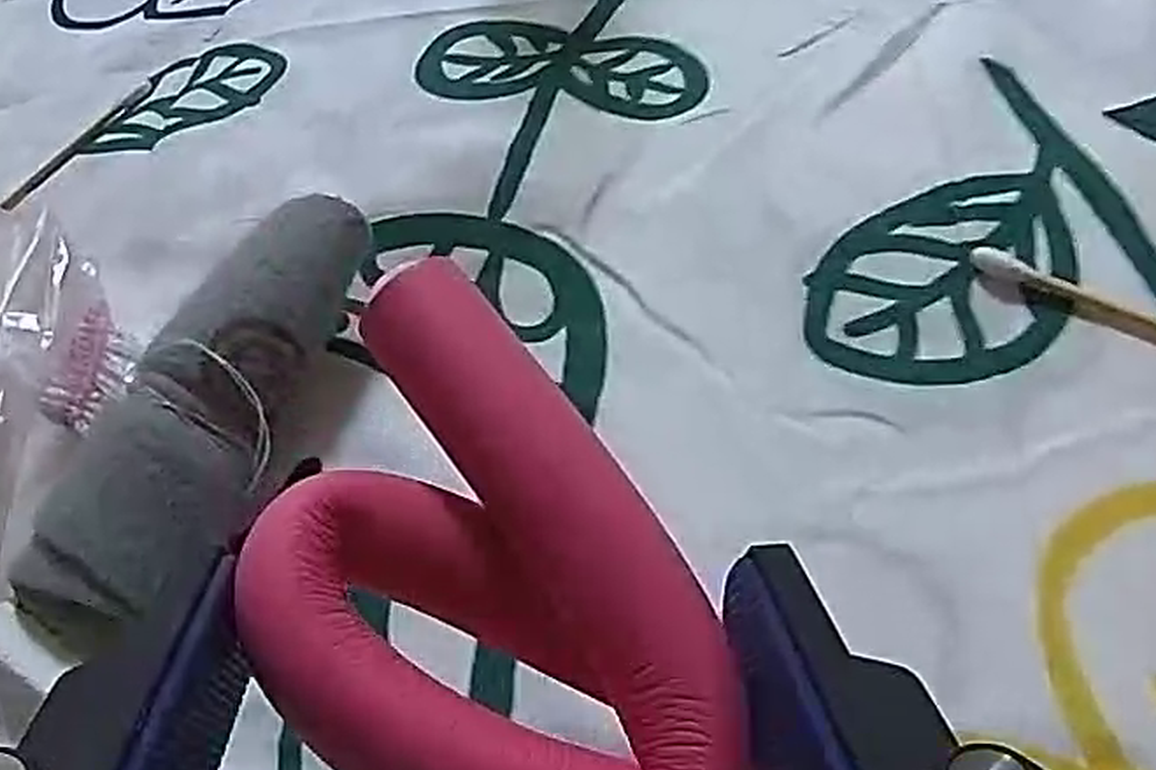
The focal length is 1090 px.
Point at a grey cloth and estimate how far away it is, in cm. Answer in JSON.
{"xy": [160, 486], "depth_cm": 16.6}
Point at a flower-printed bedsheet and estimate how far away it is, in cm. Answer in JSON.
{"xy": [1146, 2], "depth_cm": 21.4}
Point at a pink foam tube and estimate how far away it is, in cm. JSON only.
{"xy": [551, 565], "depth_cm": 11.2}
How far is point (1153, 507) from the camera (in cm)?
14.0
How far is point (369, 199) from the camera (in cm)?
22.6
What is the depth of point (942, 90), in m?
0.209
